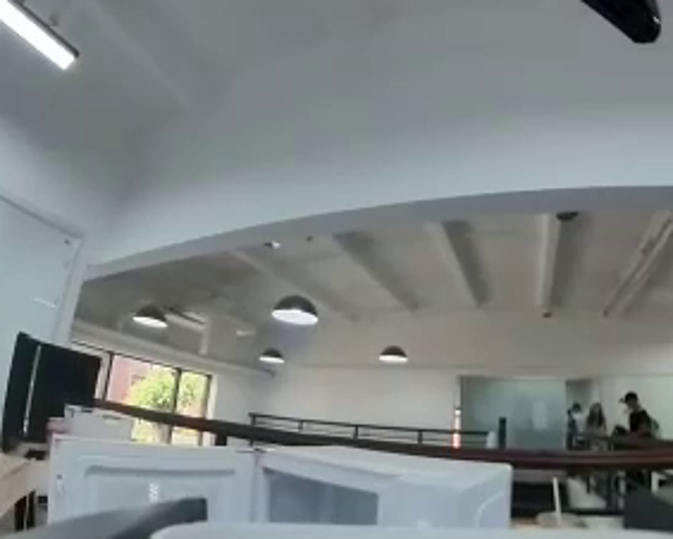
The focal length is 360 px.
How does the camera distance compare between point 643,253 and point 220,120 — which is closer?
point 220,120

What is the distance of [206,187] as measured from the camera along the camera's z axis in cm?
277.0

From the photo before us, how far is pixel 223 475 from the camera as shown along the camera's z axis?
1.988 feet

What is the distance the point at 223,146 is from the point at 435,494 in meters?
2.99

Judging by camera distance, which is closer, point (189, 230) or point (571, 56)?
point (571, 56)

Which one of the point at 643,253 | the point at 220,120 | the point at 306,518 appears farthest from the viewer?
the point at 643,253

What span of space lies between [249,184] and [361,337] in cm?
469.9

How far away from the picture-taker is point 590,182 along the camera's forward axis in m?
1.37

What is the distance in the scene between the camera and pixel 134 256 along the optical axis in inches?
117.73

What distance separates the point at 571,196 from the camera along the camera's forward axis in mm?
1443

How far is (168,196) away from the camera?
3.03 m

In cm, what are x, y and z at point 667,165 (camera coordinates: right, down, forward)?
(147.1, -54.9, 122.0)

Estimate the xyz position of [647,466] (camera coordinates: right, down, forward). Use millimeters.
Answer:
(1025, 647, 802)

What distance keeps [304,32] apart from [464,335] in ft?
16.61

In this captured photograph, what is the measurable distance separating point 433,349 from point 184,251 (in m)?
4.63

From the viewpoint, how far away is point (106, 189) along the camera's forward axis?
348.8cm

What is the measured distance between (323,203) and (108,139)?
282.2 cm

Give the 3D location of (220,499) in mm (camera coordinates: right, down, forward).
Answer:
(-231, 413, 588)

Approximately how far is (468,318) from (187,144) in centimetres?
498.3

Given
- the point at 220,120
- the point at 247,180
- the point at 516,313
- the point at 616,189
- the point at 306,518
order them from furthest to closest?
the point at 516,313
the point at 220,120
the point at 247,180
the point at 616,189
the point at 306,518

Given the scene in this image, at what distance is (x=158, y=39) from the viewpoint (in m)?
2.78

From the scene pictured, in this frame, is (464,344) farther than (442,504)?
Yes

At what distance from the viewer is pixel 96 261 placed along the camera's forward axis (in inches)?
130.72
